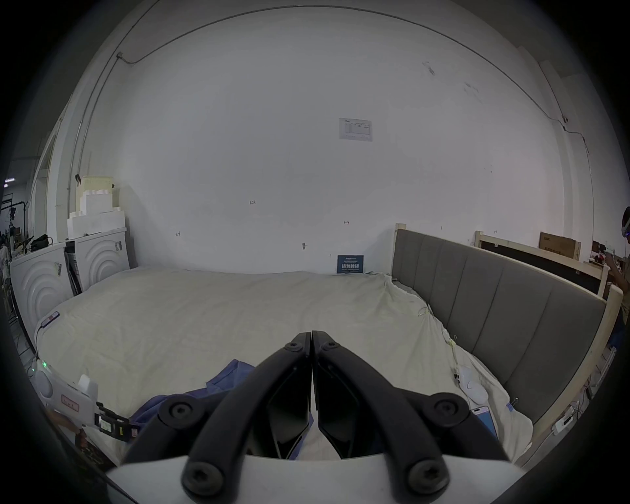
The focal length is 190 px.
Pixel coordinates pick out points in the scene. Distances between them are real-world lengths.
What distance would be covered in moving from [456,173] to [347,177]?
90.7 centimetres

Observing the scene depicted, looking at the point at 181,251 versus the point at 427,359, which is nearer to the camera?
the point at 427,359

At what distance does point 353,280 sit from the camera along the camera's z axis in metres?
1.046

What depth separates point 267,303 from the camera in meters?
0.780

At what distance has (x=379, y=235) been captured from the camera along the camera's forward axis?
1204mm

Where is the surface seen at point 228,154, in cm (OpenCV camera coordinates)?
(-59.4, -66.9, 107.4)

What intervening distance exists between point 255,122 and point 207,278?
107.5cm

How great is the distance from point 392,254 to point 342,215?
1.382 ft

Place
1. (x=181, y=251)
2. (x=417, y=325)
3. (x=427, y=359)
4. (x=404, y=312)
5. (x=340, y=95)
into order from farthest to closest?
(x=181, y=251) > (x=340, y=95) > (x=404, y=312) > (x=417, y=325) > (x=427, y=359)

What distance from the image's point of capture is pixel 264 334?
56.3cm

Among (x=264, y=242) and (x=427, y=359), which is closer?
(x=427, y=359)

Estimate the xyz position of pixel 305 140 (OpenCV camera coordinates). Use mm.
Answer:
(-65, -724, 1067)

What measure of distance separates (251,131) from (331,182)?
652mm

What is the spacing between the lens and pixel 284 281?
105.1 cm

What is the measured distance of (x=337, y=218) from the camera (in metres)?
1.180

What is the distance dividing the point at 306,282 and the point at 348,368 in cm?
98.3

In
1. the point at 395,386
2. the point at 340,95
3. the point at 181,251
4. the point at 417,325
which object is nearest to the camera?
the point at 395,386

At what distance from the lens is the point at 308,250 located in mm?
1220

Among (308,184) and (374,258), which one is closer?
(308,184)

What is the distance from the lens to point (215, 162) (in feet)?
3.553

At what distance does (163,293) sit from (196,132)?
115.6 centimetres

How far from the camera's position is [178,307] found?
64.6cm

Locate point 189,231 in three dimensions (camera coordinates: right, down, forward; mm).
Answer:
(-938, -160, 1181)
